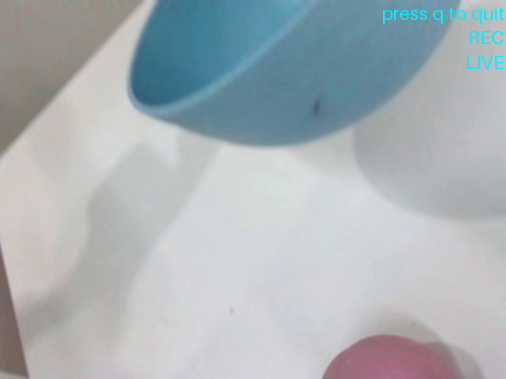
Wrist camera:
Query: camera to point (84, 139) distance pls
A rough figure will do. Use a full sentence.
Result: Seen from the camera, point (84, 139) lies at a depth of 526 millimetres.
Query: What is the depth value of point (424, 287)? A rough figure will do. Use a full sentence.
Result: The estimated depth of point (424, 287) from the camera is 243 millimetres.
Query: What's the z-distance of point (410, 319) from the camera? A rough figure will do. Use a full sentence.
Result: The depth at point (410, 319) is 239 millimetres.
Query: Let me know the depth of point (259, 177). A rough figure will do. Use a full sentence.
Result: The camera sees point (259, 177) at a depth of 347 millimetres.
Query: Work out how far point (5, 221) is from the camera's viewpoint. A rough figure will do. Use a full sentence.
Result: In camera coordinates, point (5, 221) has a depth of 531 millimetres.
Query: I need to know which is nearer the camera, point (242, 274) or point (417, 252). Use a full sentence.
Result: Comparing how far point (242, 274) and point (417, 252) are from the camera, the nearer is point (417, 252).
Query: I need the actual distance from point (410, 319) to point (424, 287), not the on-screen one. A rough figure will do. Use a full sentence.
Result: From point (410, 319) to point (424, 287) it is 18 millimetres.
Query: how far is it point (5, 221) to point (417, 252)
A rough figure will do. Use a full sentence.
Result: A straight line from point (5, 221) to point (417, 252) would be 455 millimetres long.
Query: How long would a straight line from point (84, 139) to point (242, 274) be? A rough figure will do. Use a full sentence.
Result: The Euclidean distance from point (84, 139) to point (242, 274) measures 301 millimetres.
